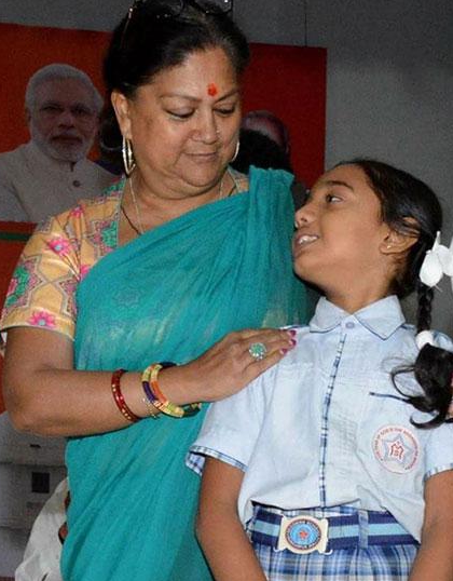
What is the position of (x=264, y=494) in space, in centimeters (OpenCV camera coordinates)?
(6, 30, 212)

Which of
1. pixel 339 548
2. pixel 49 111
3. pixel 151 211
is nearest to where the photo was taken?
pixel 339 548

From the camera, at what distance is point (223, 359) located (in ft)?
7.18

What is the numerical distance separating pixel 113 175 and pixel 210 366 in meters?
3.37

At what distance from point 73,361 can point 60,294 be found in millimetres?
113

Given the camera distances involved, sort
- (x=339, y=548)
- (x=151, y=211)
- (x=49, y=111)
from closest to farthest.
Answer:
1. (x=339, y=548)
2. (x=151, y=211)
3. (x=49, y=111)

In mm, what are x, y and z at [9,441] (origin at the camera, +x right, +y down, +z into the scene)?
(-835, 578, 5502)

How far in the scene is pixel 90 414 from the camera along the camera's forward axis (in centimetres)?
225

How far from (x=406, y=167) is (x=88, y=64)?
4.30 feet

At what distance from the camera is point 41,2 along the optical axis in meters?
5.54

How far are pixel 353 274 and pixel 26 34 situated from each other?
3.56 m

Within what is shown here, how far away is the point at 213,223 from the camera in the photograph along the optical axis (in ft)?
8.01

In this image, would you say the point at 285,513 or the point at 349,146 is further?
the point at 349,146

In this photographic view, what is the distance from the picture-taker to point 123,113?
2.46 meters

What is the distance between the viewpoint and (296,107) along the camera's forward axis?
559cm

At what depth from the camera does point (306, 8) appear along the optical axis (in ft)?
18.5

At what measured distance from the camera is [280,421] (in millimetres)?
2144

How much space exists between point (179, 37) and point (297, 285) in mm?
457

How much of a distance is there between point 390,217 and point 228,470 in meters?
0.47

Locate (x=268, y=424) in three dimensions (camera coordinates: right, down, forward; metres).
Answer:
(0.06, 0.20, 2.15)

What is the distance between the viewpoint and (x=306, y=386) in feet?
7.05

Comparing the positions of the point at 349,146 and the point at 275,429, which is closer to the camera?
the point at 275,429

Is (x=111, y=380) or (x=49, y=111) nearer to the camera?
(x=111, y=380)
